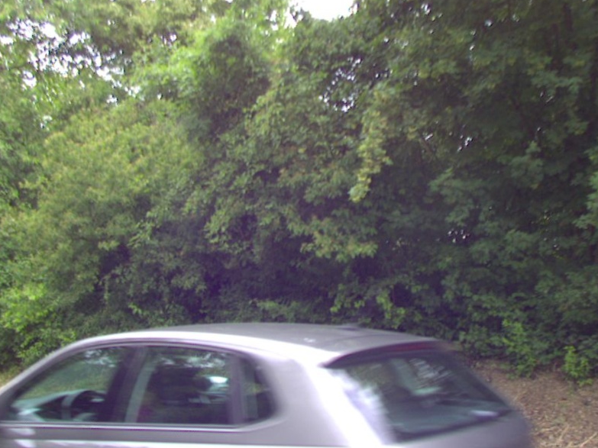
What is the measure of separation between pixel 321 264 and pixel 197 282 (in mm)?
1776

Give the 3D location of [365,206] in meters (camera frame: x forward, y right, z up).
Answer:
(8.04, 0.68, 0.16)

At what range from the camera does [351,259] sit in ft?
25.0

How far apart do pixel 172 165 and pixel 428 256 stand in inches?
148

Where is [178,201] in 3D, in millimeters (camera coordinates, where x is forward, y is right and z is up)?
(9938, -1580, 282)

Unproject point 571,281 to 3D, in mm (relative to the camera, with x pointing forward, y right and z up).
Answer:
(7742, 2673, -565)

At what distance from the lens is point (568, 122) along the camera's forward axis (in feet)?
24.2

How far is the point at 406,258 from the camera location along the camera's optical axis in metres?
9.18

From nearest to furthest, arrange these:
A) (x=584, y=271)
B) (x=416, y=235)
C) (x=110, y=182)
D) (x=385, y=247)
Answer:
1. (x=385, y=247)
2. (x=584, y=271)
3. (x=416, y=235)
4. (x=110, y=182)

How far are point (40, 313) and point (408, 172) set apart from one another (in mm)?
6806

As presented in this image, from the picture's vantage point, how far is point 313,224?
26.1ft

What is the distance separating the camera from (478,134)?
850 cm

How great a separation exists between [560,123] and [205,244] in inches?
175

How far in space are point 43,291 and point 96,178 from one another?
2.39m

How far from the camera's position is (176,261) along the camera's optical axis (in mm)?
10259

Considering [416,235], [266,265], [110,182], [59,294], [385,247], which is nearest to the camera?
[385,247]

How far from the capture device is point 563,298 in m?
7.56

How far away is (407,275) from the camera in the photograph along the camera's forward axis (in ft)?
30.3

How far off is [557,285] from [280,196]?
3.28 meters

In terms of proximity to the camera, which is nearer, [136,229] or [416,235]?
[416,235]

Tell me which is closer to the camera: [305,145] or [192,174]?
[305,145]

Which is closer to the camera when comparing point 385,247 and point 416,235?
point 385,247

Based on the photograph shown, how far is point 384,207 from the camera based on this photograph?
8.44 meters
